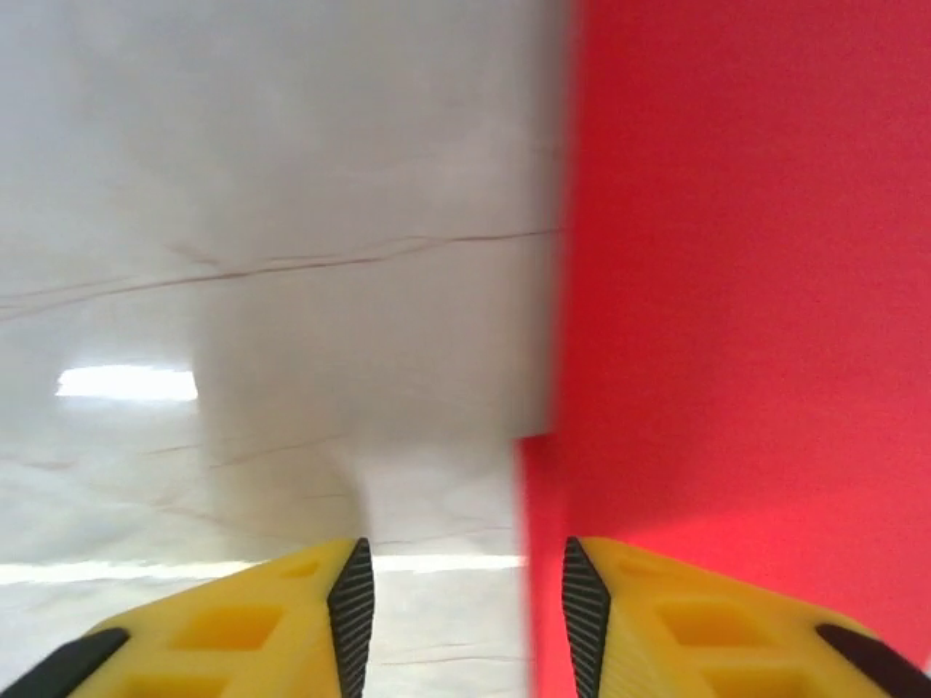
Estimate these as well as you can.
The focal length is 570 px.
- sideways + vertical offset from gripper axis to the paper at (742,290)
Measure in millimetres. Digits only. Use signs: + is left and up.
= [-41, +43]
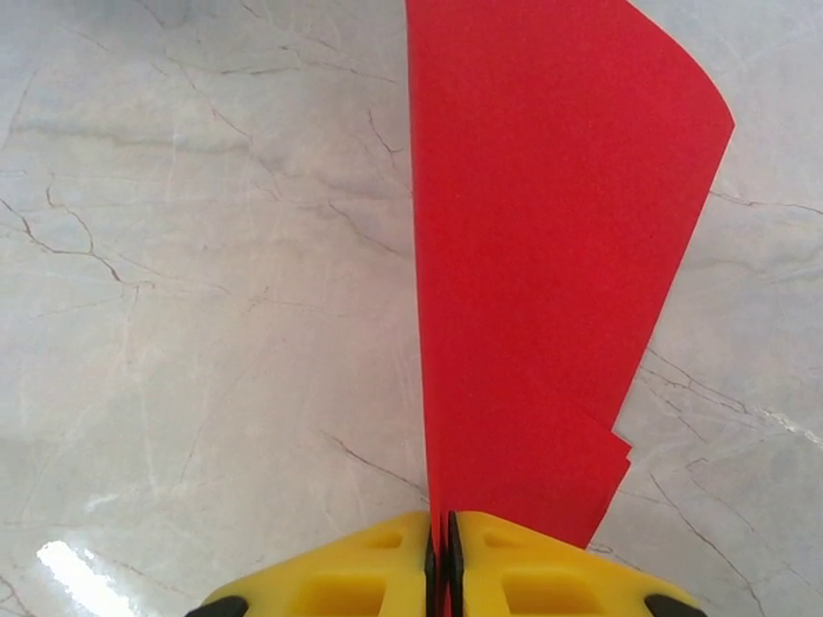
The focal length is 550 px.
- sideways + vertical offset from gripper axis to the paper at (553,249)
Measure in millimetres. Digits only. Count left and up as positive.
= [-27, +32]
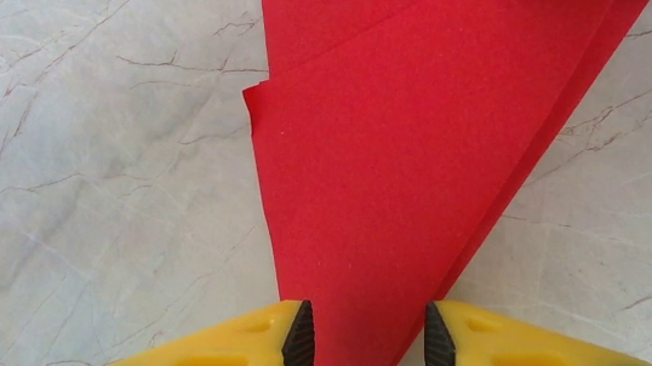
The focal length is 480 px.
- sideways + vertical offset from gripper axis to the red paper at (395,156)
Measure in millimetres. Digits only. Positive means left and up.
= [-7, +22]
